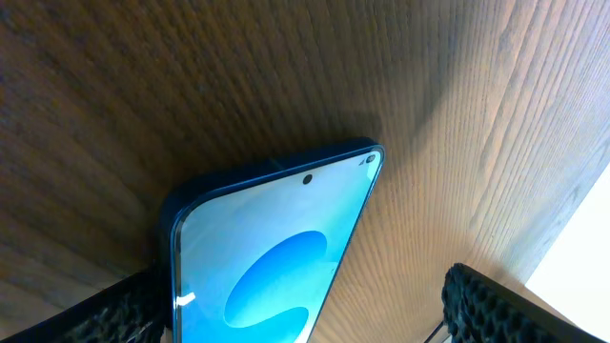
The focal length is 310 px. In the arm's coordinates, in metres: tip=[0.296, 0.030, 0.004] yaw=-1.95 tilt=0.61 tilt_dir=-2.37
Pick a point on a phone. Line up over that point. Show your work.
Phone: at (259, 220)
Going straight down, the gripper lands at: (283, 251)
Error right in the image ≈ -0.007 m
Error up in the image ≈ 0.020 m
Image right, in the arm's axes = (cos(yaw), sin(yaw)) = (cos(-1.95), sin(-1.95)) = (-0.370, -0.929)
Image up, in the arm's axes = (-sin(yaw), cos(yaw)) = (0.929, -0.370)
Move = error right × image right + error up × image up = -0.007 × (-0.370, -0.929) + 0.020 × (0.929, -0.370) = (0.021, -0.001) m
Target = tip + move = (0.296, 0.030) + (0.021, -0.001) = (0.317, 0.029) m
Distance to move = √(0.021² + (-0.001)²) = 0.021 m
Already lined up (within 0.02 m)? 0.021 ≥ 0.02, so no
